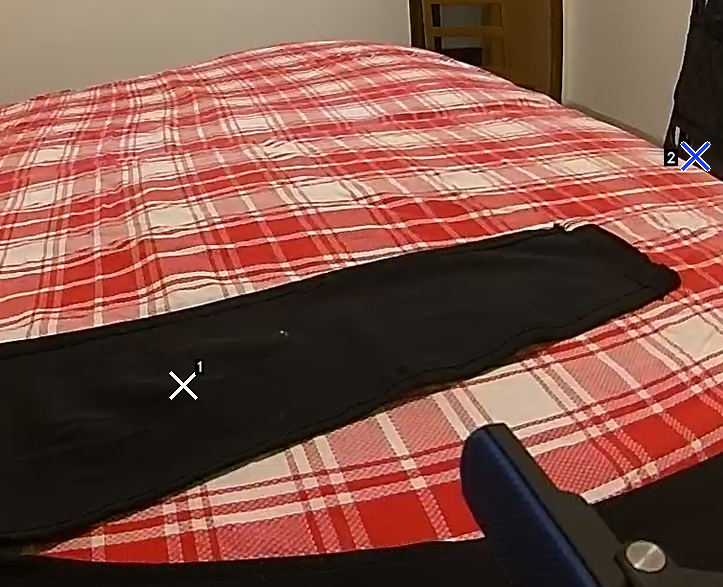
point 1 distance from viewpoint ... 0.31 m
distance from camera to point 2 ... 1.72 m
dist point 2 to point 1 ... 1.94 m
